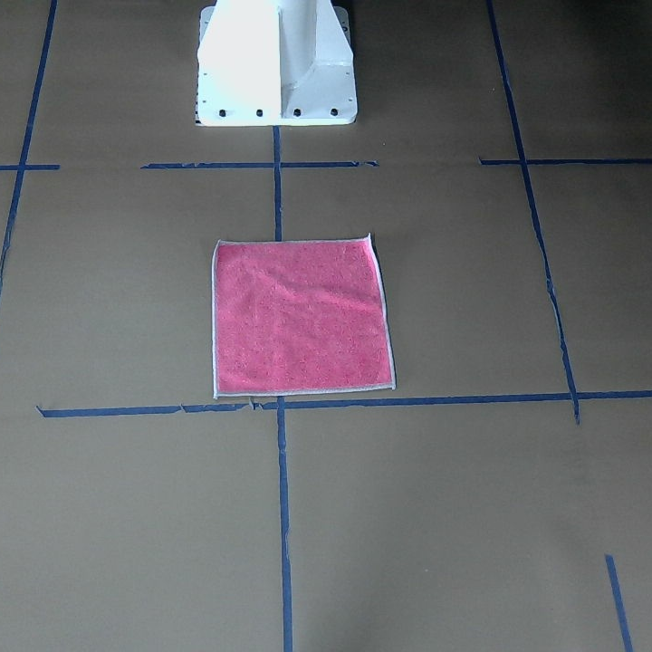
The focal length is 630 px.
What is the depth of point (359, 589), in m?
0.747
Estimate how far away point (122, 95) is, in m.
1.040
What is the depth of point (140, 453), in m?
0.800
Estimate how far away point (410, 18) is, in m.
1.139
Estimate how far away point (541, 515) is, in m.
0.788
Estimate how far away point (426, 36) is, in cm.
112.4
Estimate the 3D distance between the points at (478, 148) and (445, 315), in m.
0.314
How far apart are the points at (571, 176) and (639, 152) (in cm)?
13.4
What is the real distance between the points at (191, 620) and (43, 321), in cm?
44.6
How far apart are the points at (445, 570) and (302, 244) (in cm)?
48.8
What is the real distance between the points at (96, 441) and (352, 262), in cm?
43.3
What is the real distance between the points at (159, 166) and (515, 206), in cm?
56.1
